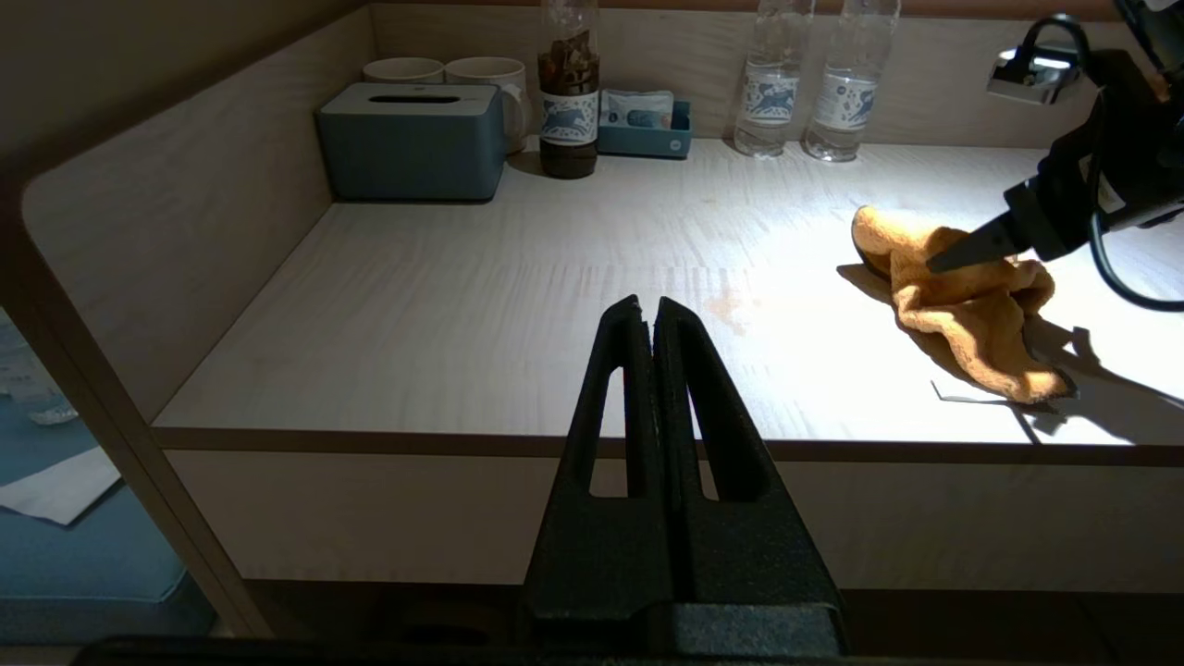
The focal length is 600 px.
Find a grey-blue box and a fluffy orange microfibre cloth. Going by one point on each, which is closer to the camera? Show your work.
Grey-blue box: at (413, 140), depth ≈ 56.6 cm
Fluffy orange microfibre cloth: at (968, 303), depth ≈ 43.6 cm
Depths: 43.6 < 56.6
Answer: fluffy orange microfibre cloth
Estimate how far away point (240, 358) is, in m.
0.420
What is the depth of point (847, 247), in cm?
56.0
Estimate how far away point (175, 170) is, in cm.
38.0
